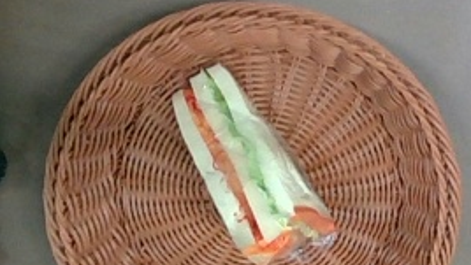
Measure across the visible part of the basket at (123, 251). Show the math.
True size ≈ 29.5 cm
Edge pixels: (47, 169), (457, 227)
Size in the image = √((457 - 47)² + (227 - 169)²) = 414 px
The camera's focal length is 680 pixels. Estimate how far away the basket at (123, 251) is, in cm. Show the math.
Depth = focal length × true size / size in the image = 680 × 29.5 / 414 = 48.5 cm
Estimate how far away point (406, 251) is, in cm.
51.5
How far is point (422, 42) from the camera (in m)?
0.522
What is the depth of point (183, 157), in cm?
51.4
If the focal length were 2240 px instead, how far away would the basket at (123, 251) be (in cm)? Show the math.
Depth = focal length × true size / size in the image = 2240 × 29.5 / 414 = 159.6 cm
